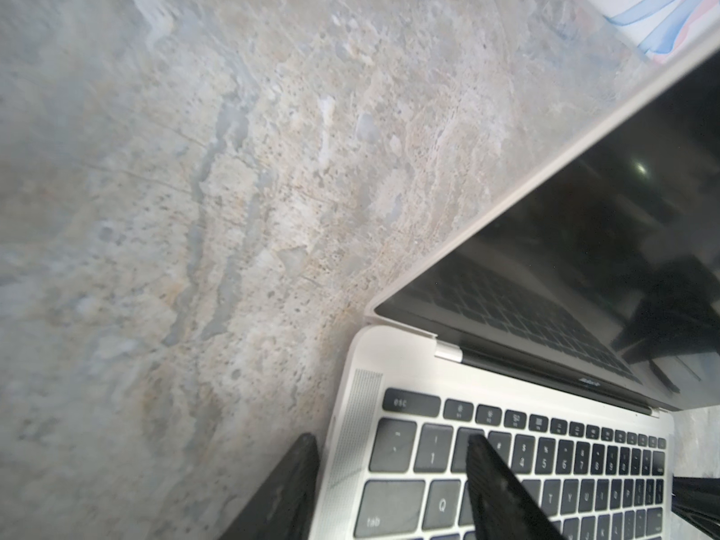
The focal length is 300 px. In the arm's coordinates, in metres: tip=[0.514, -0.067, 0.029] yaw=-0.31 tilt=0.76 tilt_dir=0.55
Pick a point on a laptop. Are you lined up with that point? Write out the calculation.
Laptop: at (629, 297)
Where the gripper would land if lowered vertically: (383, 437)
Offset right in the image ≈ 0.058 m
Offset up in the image ≈ 0.044 m
Image right, in the arm's axes = (cos(yaw), sin(yaw)) = (cos(-0.31), sin(-0.31)) = (0.952, -0.305)
Image up, in the arm's axes = (-sin(yaw), cos(yaw)) = (0.305, 0.952)
Move = offset right × image right + offset up × image up = 0.058 × (0.952, -0.305) + 0.044 × (0.305, 0.952) = (0.069, 0.024) m
New position = tip + move = (0.514, -0.067) + (0.069, 0.024) = (0.583, -0.043) m
Distance to move = √(0.069² + 0.024²) = 0.073 m
Lined up (within 0.02 m)? 0.073 ≥ 0.02, so no
